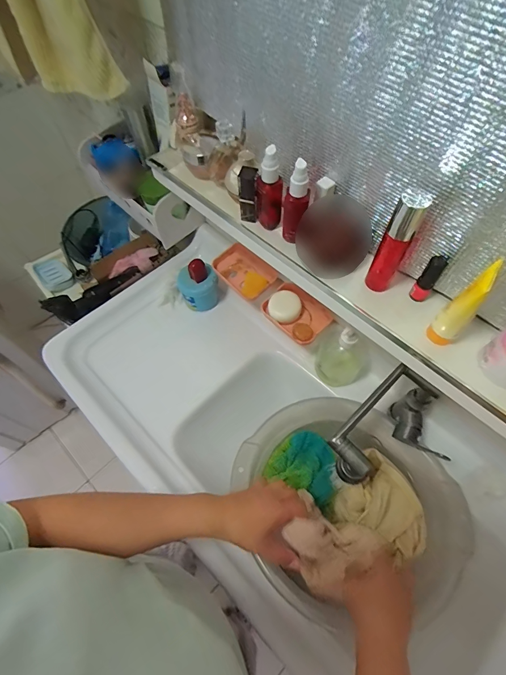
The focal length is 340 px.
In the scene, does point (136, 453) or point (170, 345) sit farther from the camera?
point (170, 345)

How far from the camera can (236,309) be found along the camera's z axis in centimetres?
79.4

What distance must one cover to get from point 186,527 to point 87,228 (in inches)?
31.68

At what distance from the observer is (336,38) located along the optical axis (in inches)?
13.21

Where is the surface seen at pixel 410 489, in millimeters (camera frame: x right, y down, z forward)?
(269, 259, 587)

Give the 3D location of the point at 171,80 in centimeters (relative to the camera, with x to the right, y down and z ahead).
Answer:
(-12.6, -39.7, 53.2)

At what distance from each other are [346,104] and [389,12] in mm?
78

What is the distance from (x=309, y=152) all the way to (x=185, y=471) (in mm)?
639

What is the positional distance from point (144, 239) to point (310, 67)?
558 millimetres

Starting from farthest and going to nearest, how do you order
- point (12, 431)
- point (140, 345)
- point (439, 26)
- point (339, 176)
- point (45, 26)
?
point (12, 431)
point (140, 345)
point (45, 26)
point (339, 176)
point (439, 26)

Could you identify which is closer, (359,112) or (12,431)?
(359,112)

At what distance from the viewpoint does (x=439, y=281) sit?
432 mm

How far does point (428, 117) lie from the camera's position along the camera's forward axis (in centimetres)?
32.2

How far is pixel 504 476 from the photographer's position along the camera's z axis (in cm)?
56.0

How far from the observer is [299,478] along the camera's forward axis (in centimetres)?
60.1

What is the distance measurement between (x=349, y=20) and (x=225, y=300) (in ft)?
1.740

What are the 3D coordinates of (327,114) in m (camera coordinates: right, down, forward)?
(0.084, -0.251, 0.388)

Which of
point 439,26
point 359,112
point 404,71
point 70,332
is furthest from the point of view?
point 70,332

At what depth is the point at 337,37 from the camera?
33.4cm

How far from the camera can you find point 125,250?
0.813 m

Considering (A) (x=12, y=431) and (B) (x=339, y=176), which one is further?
(A) (x=12, y=431)

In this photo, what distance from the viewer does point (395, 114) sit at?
337 millimetres

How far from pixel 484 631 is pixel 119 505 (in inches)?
22.44
